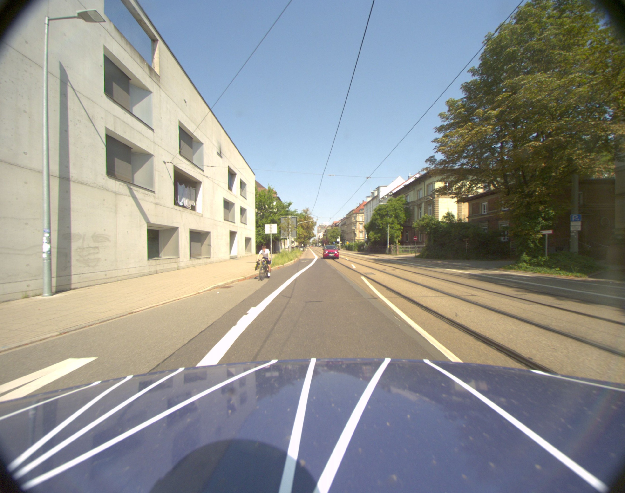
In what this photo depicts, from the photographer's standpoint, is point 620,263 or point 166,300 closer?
point 166,300

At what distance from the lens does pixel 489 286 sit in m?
8.23

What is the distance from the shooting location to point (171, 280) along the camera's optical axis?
10.5 metres

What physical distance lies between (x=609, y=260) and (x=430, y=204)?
22664 millimetres

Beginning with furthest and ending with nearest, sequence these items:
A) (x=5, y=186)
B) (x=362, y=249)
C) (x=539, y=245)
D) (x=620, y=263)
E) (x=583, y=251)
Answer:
(x=362, y=249), (x=583, y=251), (x=620, y=263), (x=539, y=245), (x=5, y=186)

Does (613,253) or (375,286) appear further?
(613,253)

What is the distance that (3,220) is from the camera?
5930 mm

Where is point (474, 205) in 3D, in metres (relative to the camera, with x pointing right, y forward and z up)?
(19.78, 27.03, 5.31)

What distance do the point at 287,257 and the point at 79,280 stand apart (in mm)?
15683

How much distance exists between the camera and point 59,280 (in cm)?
724

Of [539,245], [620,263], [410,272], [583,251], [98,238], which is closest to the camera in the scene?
[98,238]

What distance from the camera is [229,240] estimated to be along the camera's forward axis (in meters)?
22.3

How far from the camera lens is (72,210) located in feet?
25.2

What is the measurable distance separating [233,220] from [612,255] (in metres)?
30.3

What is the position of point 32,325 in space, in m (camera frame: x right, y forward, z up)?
(-6.31, 4.91, -1.71)

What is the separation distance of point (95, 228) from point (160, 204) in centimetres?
403

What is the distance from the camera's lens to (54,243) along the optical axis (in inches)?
280

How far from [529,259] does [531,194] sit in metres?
4.05

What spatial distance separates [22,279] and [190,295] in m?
4.32

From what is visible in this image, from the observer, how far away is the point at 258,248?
37166 millimetres

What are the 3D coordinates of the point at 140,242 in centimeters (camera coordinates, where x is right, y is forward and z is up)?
(-846, 1072, 33)

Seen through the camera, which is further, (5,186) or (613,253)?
(613,253)

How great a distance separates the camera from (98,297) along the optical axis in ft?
23.9
